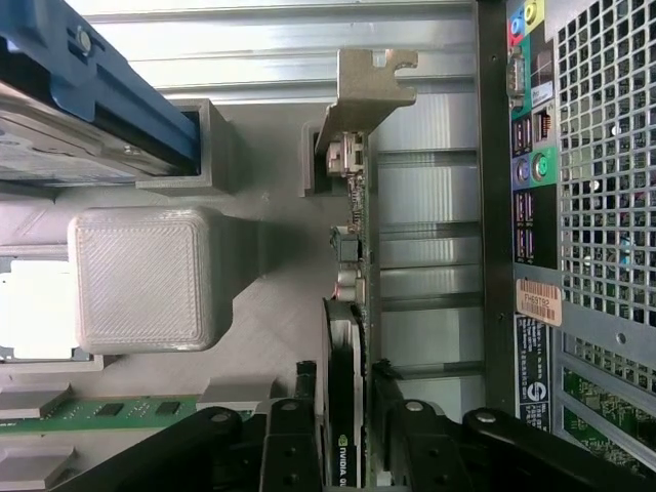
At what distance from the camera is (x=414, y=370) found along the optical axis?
228mm

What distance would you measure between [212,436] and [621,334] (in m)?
0.138

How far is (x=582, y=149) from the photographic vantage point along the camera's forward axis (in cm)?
15.2

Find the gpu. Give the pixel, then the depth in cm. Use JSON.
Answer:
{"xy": [361, 241], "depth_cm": 14.6}

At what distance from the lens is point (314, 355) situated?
0.221m

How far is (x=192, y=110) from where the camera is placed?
174 millimetres

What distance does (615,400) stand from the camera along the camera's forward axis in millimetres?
213

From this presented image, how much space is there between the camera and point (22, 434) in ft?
0.623

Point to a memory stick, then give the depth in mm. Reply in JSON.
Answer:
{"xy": [103, 412], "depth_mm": 203}

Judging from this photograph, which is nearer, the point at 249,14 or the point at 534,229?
the point at 534,229

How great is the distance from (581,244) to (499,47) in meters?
0.110

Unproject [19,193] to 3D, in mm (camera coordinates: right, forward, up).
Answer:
(-147, 191, 28)

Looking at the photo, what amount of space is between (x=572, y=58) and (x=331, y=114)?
0.114 metres

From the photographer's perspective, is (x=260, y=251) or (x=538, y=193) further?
(x=260, y=251)

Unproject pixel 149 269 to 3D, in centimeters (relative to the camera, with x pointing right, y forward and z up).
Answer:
(-3.4, 7.6, -0.3)

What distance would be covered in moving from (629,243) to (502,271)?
7.9cm

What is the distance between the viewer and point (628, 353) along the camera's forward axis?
13.4cm

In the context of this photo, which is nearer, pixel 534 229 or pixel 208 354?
pixel 534 229

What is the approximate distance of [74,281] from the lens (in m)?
0.076
